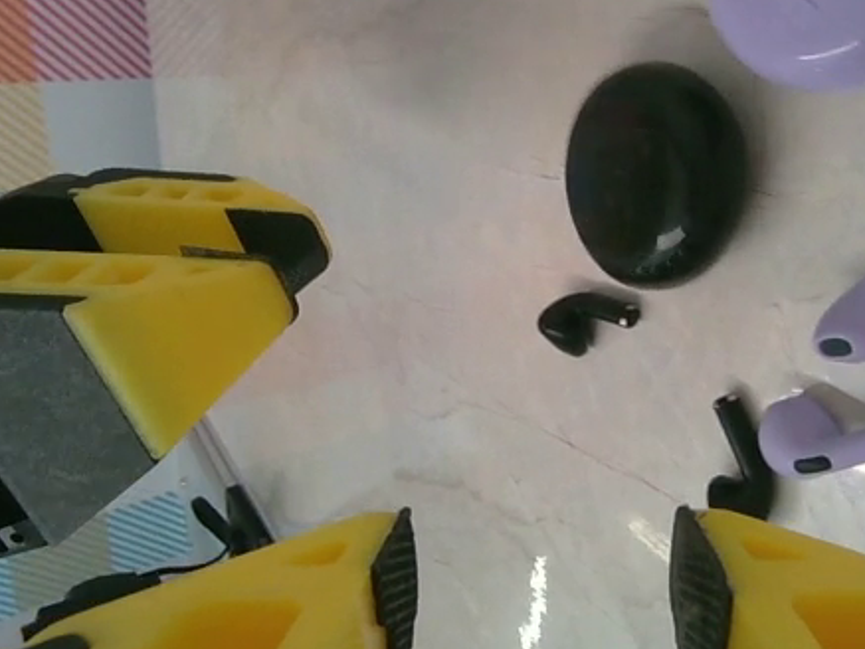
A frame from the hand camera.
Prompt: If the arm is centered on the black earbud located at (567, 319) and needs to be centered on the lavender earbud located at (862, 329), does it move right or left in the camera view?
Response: Right

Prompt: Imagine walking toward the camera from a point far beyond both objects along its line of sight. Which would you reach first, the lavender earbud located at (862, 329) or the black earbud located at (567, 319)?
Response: The black earbud

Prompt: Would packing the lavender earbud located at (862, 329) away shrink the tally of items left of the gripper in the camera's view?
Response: No

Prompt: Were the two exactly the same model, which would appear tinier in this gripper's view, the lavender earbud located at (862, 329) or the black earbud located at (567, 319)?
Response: The black earbud

